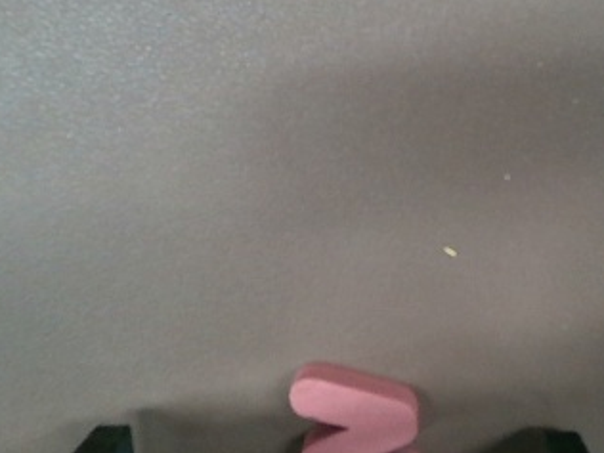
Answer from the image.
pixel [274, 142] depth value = 5.7 inches
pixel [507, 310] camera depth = 5.6 inches
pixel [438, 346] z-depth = 5.8 inches
